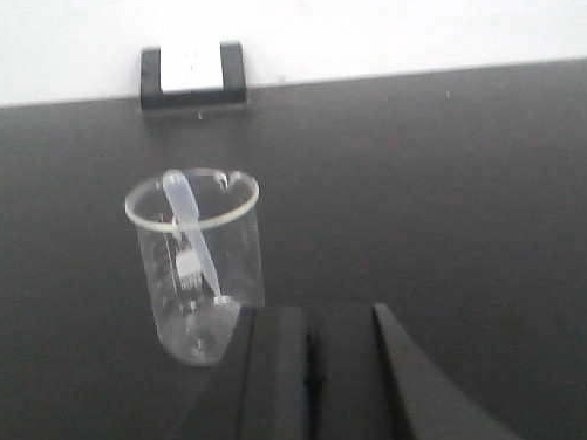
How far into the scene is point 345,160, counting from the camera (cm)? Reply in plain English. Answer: The distance between the lens and point 345,160 is 60.7 cm.
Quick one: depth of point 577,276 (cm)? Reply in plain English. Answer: Point 577,276 has a depth from the camera of 39.8 cm.
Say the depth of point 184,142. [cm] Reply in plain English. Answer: The distance from the camera to point 184,142 is 69.3 cm.
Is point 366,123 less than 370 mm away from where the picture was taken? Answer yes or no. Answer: No
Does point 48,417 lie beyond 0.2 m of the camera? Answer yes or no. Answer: Yes
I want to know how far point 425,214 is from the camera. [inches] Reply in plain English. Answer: Seen from the camera, point 425,214 lies at a depth of 19.3 in.
